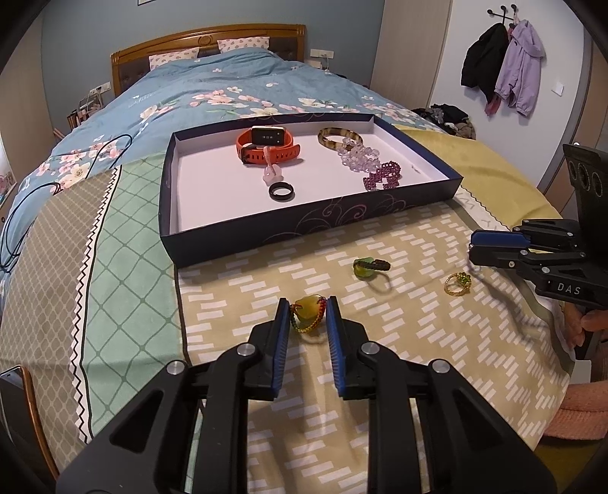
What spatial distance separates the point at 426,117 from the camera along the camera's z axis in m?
1.419

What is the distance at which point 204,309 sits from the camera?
0.129m

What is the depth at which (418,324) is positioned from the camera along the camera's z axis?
0.136m

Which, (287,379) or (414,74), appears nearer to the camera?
(287,379)

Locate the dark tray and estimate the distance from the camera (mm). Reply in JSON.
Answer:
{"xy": [304, 224], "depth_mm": 167}

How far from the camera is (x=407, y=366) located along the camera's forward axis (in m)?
0.072

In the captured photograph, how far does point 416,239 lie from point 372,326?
9.4 centimetres

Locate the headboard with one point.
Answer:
(207, 42)

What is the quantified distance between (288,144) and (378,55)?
2685 mm

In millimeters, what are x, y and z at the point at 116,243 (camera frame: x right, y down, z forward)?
(-162, -1, 151)

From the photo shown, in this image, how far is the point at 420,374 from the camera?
0.068 meters

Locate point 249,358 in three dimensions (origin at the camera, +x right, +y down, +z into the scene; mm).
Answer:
(-20, 40, 74)

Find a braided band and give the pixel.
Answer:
(306, 314)

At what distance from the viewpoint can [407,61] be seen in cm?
156.5

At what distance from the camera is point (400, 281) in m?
0.158

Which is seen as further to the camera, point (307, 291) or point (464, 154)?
point (464, 154)

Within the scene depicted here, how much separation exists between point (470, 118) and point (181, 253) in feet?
6.547

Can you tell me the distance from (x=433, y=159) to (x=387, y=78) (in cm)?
242.5

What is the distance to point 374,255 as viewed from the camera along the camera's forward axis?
17.2 centimetres

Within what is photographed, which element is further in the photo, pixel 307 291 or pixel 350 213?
pixel 350 213
